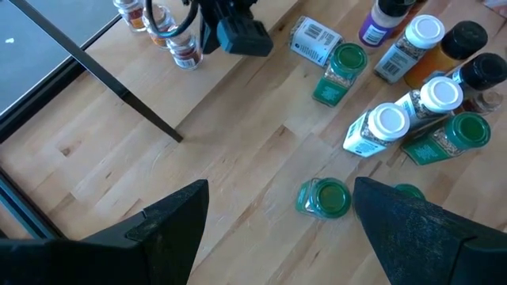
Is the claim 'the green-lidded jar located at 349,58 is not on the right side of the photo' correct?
No.
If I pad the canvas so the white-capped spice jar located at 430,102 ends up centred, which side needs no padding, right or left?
Left.
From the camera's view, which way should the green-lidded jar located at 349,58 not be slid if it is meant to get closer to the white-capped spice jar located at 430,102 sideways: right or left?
Left.
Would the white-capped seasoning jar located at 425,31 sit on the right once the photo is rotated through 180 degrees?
No.
